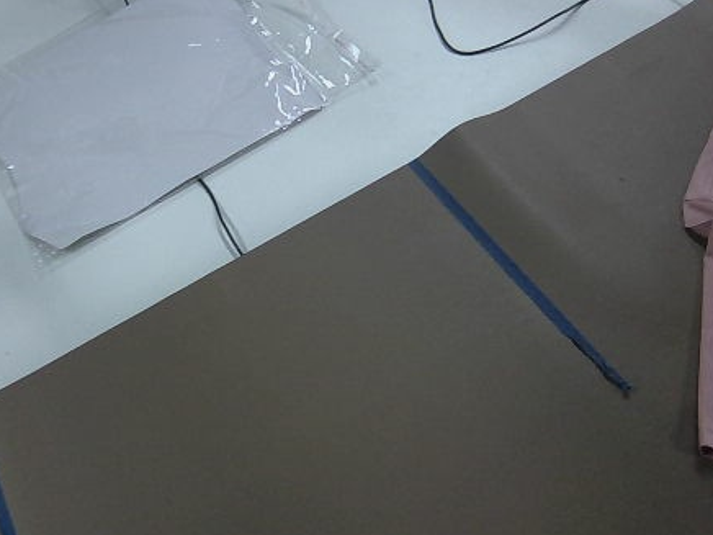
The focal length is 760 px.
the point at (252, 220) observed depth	75 centimeters
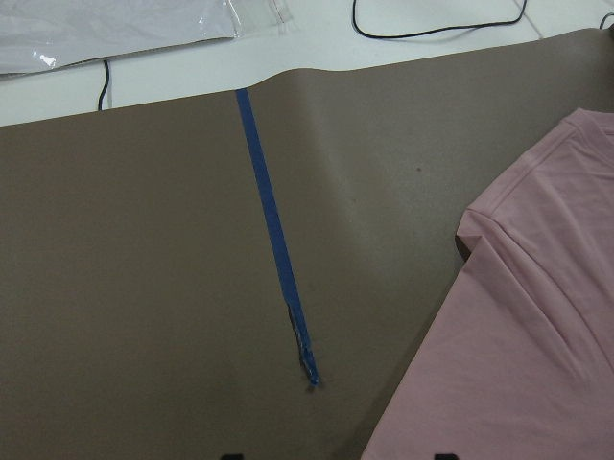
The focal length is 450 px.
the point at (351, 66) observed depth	55 centimeters
